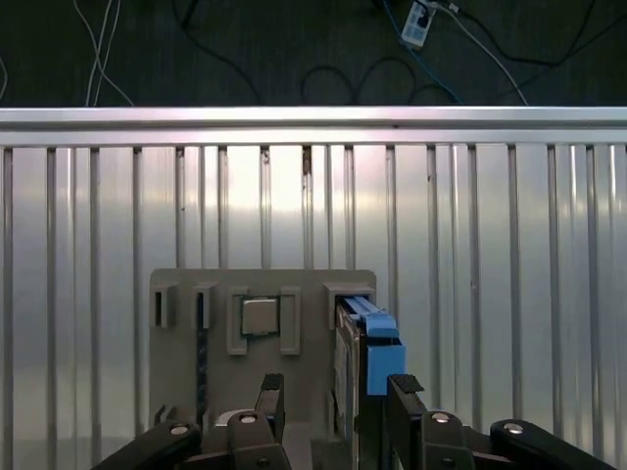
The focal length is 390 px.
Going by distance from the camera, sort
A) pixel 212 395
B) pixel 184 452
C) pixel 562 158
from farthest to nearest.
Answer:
pixel 562 158
pixel 212 395
pixel 184 452

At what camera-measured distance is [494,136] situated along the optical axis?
0.374 metres

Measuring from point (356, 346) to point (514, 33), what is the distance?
141.7cm

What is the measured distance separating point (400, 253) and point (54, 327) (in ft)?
1.088

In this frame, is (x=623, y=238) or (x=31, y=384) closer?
(x=31, y=384)

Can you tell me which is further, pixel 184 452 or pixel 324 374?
pixel 324 374

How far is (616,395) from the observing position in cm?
37.3

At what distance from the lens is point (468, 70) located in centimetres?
123.9

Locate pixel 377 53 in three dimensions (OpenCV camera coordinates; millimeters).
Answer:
(209, -596, 1226)

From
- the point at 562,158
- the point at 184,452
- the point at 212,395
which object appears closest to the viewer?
the point at 184,452

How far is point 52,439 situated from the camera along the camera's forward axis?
357 mm

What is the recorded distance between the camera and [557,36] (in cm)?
125.8

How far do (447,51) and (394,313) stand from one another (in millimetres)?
1158

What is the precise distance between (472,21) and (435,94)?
27.6 centimetres

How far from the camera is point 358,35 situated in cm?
122.4

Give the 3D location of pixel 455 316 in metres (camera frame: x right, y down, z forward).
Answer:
(0.137, 0.073, 0.371)

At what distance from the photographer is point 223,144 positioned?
0.369 meters

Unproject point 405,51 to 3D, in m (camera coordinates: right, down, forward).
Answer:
(0.297, -0.605, 1.230)

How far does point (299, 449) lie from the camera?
0.312 m

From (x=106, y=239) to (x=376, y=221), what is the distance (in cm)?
25.5

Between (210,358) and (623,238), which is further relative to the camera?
(623,238)

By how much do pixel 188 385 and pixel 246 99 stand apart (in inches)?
40.82

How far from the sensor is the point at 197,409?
0.338 metres
